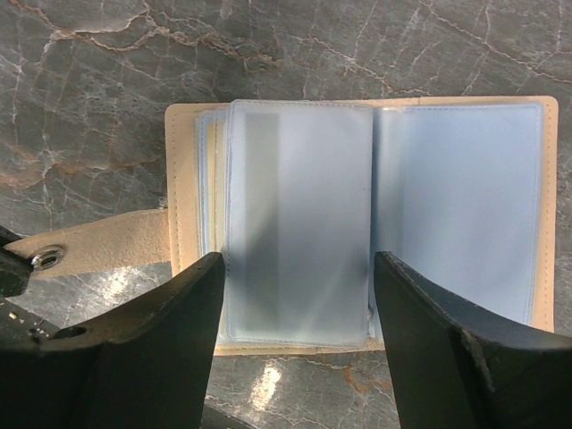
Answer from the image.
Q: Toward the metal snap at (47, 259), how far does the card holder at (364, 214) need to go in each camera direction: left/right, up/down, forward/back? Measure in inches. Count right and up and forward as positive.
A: (-4.0, -0.5, -1.1)
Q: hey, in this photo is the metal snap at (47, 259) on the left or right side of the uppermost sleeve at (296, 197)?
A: left
